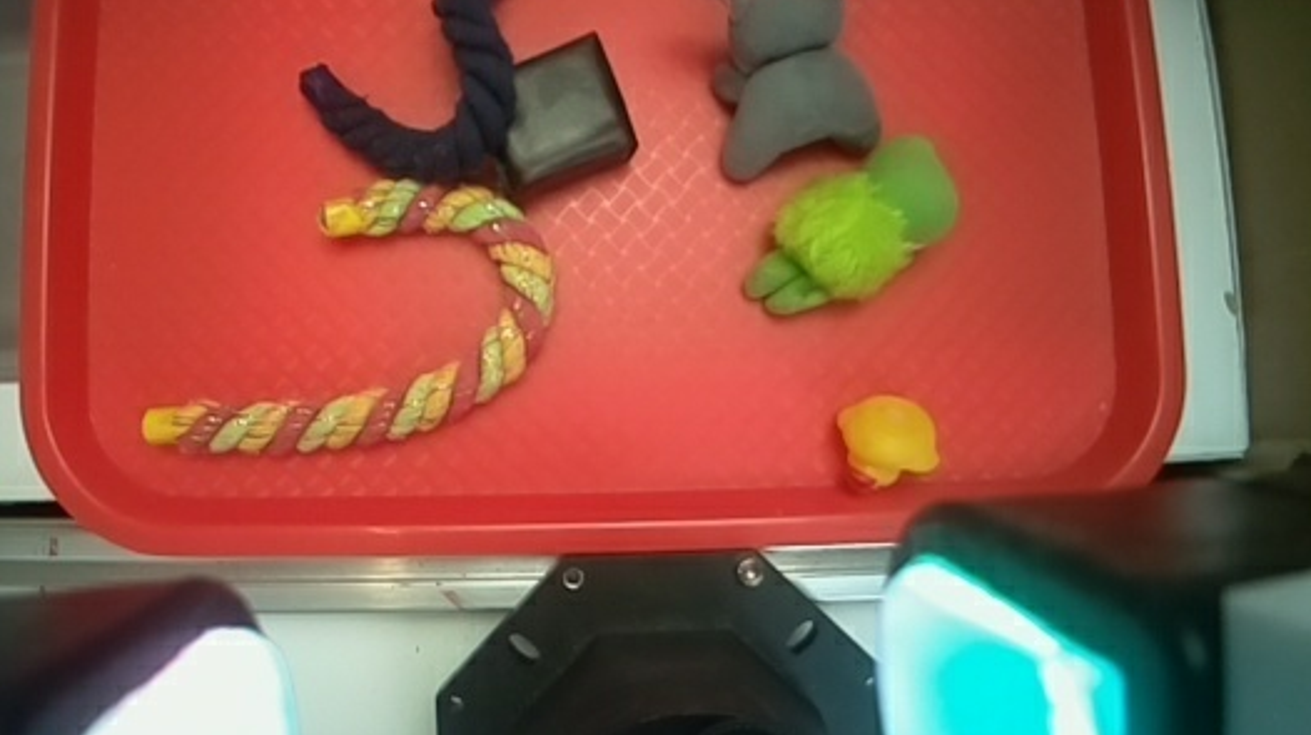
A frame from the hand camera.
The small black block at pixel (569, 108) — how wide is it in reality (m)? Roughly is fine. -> About 0.04 m.
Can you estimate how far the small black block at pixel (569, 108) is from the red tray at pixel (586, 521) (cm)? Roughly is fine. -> About 14 cm.
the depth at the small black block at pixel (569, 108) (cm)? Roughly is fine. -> About 27 cm.
